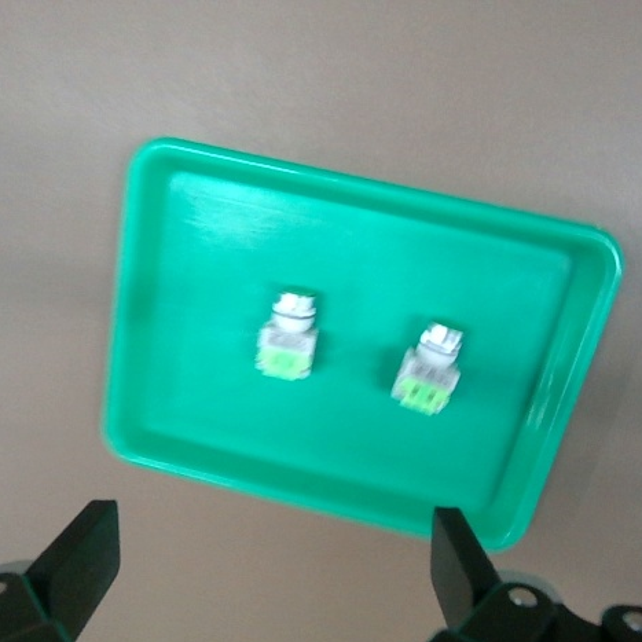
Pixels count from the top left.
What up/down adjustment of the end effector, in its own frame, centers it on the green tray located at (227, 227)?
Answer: 0.121 m up
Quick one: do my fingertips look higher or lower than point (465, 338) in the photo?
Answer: lower
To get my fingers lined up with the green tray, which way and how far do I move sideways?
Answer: 0.050 m left
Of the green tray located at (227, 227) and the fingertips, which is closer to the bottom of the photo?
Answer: the fingertips
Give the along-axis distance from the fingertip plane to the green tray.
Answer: around 0.238 m
